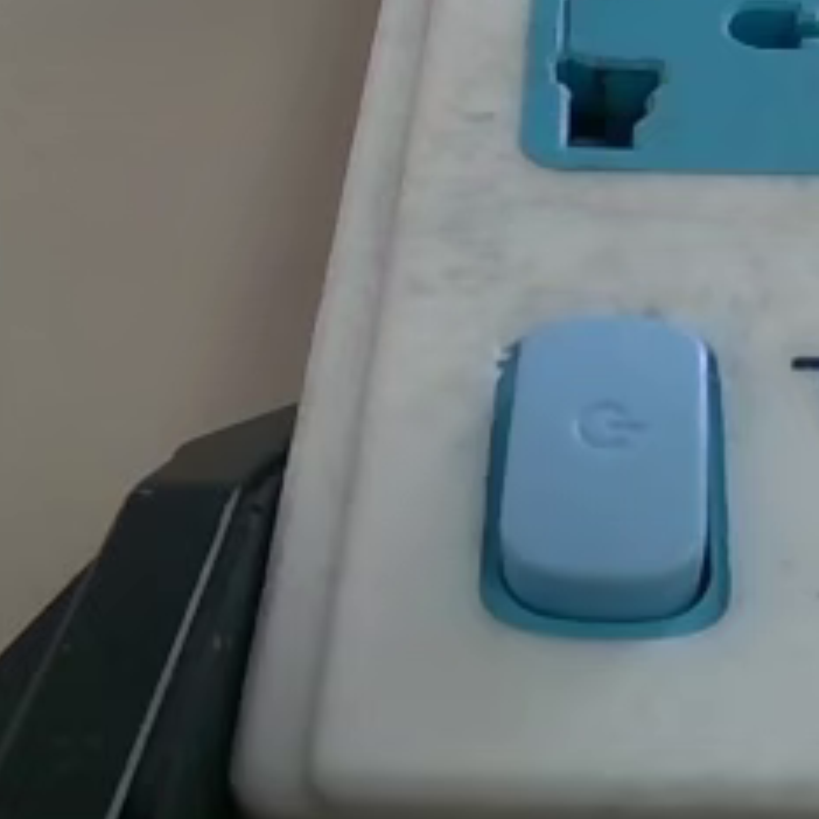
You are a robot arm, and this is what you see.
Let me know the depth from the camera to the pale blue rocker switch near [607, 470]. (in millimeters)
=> About 73 millimeters
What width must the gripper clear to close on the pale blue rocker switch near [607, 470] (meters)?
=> About 0.013 meters
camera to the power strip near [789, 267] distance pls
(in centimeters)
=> About 8.7 centimeters
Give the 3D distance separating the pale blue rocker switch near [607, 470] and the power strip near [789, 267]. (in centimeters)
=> About 2.1 centimeters
